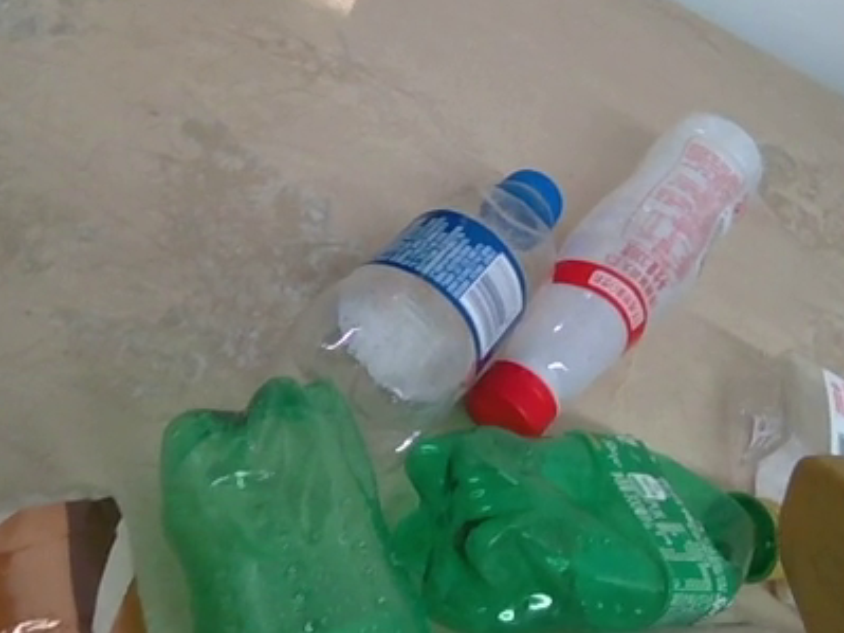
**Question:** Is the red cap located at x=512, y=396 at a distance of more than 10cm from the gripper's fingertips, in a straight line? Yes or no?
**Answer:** Yes

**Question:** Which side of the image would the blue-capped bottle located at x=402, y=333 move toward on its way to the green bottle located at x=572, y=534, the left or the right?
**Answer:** right

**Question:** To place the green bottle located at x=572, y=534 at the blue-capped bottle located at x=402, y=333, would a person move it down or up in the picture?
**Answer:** up

